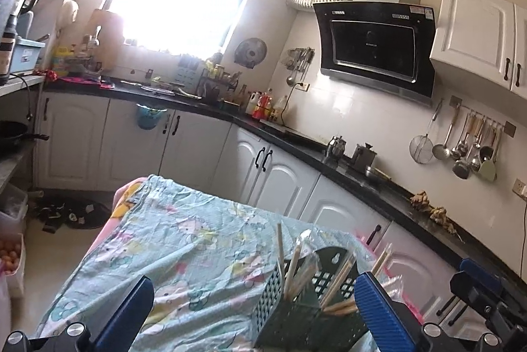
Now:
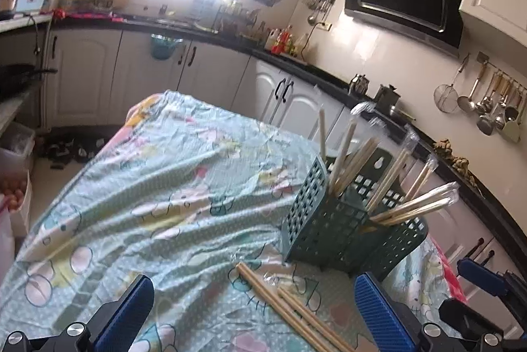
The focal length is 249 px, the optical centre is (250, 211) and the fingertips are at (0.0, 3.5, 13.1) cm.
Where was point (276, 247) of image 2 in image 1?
[246, 335]
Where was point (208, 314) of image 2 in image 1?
out of view
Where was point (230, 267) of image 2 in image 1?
out of view
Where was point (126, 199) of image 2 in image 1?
[117, 297]
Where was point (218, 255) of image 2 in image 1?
[196, 346]
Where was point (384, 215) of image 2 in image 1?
[340, 305]
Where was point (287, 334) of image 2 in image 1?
out of view
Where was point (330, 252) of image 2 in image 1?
[295, 333]
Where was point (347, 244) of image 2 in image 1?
[310, 327]
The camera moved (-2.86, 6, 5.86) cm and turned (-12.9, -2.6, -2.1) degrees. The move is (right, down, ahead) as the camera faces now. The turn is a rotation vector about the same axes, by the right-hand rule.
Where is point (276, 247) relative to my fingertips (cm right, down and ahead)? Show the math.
In image 1: (246, 335)
Lens distortion: too large to triangulate
Depth ~ 31.3 cm
Right of the camera = (x - centre x) * depth / focal length = (276 - 250) * 31.3 / 249 = 3.3 cm
Down from the camera = (y - centre y) * depth / focal length = (247 - 211) * 31.3 / 249 = 4.5 cm
From the fingertips = (right, down, depth) - fingertips = (3.3, 4.5, 31.3) - (0.0, 3.5, 13.1) = (3.3, 1.0, 18.2) cm
Between the fingers? no
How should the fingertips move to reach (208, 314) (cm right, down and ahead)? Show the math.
In image 1: out of view, so can't triangulate
Depth ~ 21.5 cm
Right of the camera ~ -3.9 cm
Down from the camera ~ 9.6 cm
From the fingertips = (right, down, depth) - fingertips = (-3.9, 9.6, 21.5) - (0.0, 3.5, 13.1) = (-3.9, 6.1, 8.4) cm
Between the fingers? no
